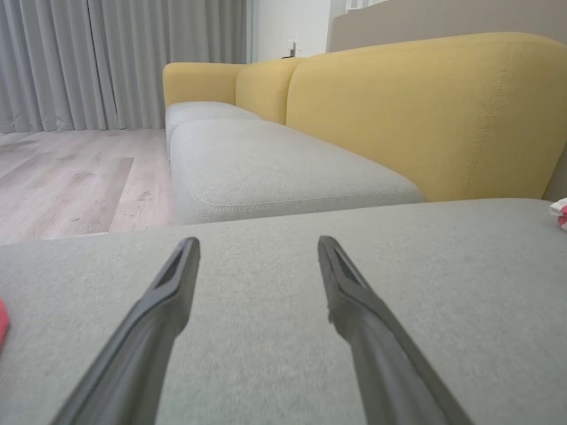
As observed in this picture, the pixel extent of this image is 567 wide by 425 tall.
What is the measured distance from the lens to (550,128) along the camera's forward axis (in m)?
0.699

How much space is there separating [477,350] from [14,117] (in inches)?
163.47

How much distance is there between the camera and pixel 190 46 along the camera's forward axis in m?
3.259

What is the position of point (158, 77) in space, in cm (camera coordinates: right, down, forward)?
(-140.3, -152.2, 325.5)

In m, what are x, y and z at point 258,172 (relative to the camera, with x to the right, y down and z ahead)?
(-0.057, -0.090, 0.667)

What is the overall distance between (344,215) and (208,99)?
8.436 feet

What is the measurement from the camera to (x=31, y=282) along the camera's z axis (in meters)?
0.249

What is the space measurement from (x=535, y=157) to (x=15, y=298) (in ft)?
3.189

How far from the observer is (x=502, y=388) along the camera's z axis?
18.8cm

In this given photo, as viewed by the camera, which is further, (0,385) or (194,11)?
(194,11)

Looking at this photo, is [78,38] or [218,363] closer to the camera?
[218,363]

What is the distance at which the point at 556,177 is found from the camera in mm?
791

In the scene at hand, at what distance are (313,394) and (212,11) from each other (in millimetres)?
3905

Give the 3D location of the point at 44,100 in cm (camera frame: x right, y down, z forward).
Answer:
(-253.7, -119.9, 291.9)

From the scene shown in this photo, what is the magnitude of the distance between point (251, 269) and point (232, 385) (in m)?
0.122

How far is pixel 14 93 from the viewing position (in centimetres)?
280.3

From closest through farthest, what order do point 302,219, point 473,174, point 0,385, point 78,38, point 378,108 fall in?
point 0,385
point 302,219
point 473,174
point 378,108
point 78,38

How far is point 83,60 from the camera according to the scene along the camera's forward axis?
2928 millimetres

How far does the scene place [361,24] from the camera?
4.944 ft

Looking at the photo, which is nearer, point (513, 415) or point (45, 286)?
point (513, 415)

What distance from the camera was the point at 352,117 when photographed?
1.071 metres

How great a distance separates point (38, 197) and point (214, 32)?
2781mm

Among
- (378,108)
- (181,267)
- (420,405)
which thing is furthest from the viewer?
(378,108)
